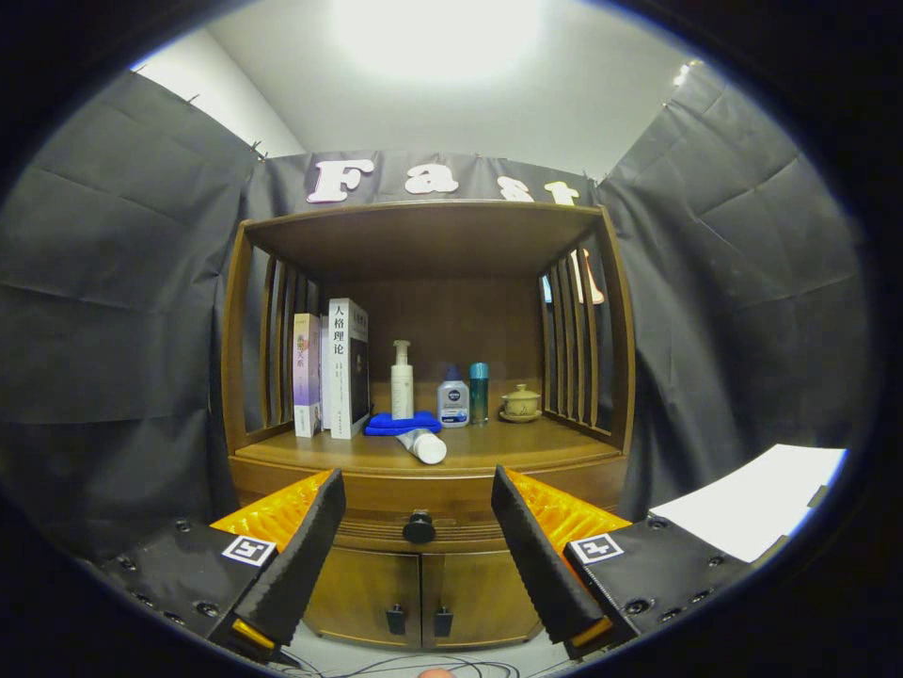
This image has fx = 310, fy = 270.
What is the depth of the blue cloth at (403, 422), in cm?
55.1
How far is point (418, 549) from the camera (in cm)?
31.0
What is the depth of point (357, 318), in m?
0.569
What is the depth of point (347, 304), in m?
0.508
